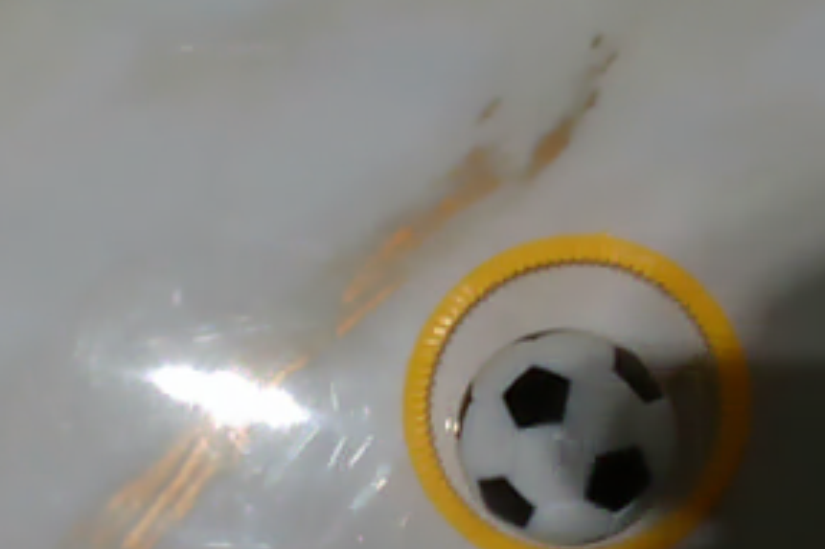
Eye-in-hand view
If the marble slab located at (96, 107) and the small black-and-white ball located at (564, 409) exchange spots in this image, where does the marble slab located at (96, 107) sit relative to the small black-and-white ball located at (564, 409), left or right?
A: left
B: right
-> B: right
As a shutter curtain closes across the frame starting from the left, which is hidden last, the small black-and-white ball located at (564, 409) or the marble slab located at (96, 107)?
A: the small black-and-white ball
B: the marble slab
-> A: the small black-and-white ball
